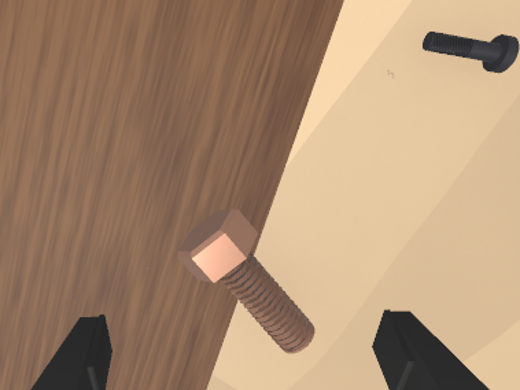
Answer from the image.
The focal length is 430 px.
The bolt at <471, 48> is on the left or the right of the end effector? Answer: right
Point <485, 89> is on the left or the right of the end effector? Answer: right
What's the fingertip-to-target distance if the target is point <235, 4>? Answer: about 7 cm
